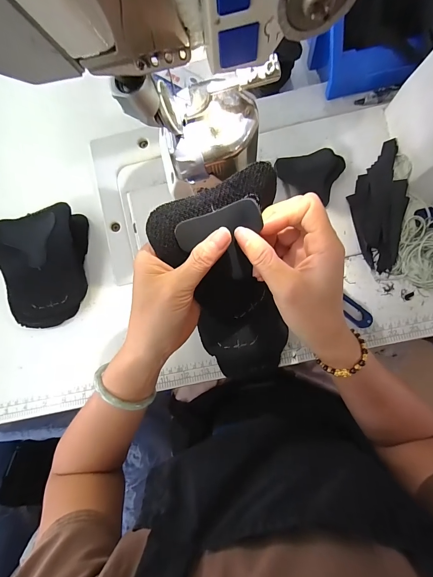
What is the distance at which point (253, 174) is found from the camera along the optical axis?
208mm

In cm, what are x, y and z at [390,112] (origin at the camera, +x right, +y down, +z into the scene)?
(21.5, -21.5, 35.8)

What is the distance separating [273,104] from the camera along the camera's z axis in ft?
1.280

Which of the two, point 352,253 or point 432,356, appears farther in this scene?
point 432,356

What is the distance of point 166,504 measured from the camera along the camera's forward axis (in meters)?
0.213

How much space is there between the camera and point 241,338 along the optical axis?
11.44 inches

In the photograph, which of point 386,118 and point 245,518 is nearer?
point 245,518

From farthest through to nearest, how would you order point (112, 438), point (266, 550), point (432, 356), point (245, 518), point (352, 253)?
point (432, 356) > point (352, 253) > point (112, 438) > point (245, 518) > point (266, 550)

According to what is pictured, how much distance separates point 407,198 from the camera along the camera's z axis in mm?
350

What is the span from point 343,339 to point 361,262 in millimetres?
177

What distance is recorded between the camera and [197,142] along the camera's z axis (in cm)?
19.7

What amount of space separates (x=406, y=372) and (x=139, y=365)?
1285mm

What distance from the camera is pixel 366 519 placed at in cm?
17.7

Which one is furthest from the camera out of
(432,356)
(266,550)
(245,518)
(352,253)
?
(432,356)

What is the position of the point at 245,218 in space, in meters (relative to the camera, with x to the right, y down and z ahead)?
(0.022, -0.051, 0.213)

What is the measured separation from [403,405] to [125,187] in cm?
41.4

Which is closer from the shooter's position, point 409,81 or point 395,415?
point 395,415

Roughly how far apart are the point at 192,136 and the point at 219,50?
0.090 meters

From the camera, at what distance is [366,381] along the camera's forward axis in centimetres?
25.8

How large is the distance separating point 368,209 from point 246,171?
22.1cm

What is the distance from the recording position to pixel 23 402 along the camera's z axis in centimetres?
35.9

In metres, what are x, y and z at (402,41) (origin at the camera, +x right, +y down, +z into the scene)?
(0.221, -0.290, 0.349)

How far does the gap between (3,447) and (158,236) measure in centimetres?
75.0
